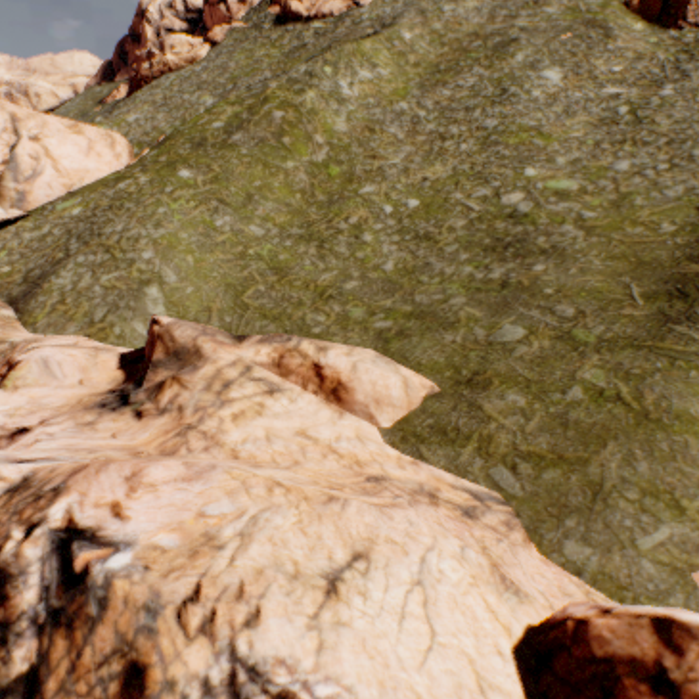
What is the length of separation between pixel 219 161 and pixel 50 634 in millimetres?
34453

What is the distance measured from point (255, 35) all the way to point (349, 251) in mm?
53513

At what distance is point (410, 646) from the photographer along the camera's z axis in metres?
9.90

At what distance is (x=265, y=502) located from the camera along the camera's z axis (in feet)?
37.9

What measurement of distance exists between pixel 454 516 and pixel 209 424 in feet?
24.5

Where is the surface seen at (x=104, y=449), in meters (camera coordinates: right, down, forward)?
(-6.87, 2.75, 16.66)

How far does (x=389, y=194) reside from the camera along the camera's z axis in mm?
37793

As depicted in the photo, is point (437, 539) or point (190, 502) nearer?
point (190, 502)

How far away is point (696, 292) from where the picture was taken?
23509 millimetres

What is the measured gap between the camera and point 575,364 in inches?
853

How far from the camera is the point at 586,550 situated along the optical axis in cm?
1558

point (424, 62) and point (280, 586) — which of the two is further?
point (424, 62)

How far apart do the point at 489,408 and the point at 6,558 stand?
14905 mm

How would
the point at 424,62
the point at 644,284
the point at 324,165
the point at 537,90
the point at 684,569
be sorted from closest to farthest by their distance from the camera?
the point at 684,569
the point at 644,284
the point at 324,165
the point at 537,90
the point at 424,62

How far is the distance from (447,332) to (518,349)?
3.22m

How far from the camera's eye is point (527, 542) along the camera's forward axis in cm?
1587

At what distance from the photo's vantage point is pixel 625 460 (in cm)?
1759

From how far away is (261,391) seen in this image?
20866 mm

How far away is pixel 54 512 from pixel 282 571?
14.1ft

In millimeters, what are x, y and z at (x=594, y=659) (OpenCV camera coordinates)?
(3639, 4649, 9835)

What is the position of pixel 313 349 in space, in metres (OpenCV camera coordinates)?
(-1.38, -0.04, 22.00)

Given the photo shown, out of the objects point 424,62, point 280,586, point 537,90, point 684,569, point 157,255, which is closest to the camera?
point 280,586

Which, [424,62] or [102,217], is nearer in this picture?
[102,217]
